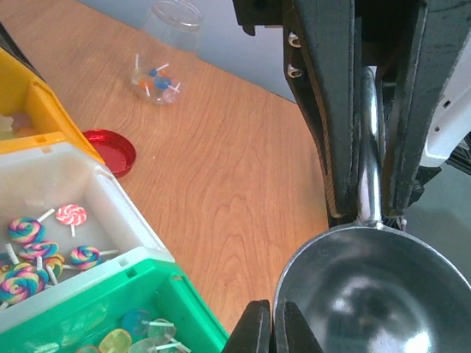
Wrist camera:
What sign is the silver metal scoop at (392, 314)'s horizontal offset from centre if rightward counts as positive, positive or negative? Positive
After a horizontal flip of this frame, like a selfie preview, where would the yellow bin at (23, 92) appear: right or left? Right
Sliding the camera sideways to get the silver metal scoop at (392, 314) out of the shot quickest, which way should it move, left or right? Left
